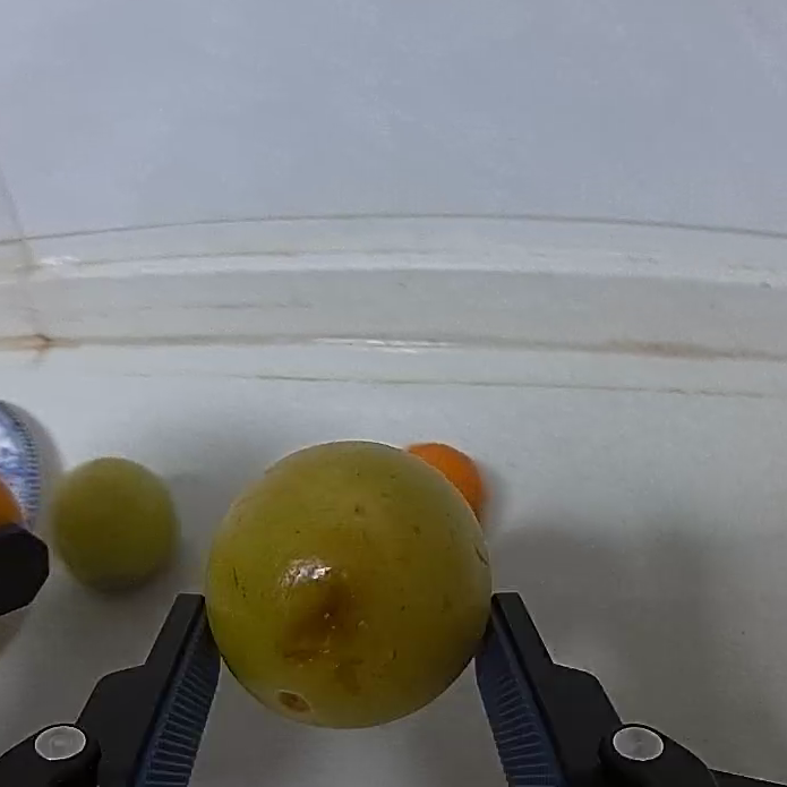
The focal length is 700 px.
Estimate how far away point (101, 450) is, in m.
0.312
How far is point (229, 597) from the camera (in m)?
0.101
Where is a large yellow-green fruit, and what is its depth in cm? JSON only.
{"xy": [349, 581], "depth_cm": 9.2}
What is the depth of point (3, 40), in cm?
27.3
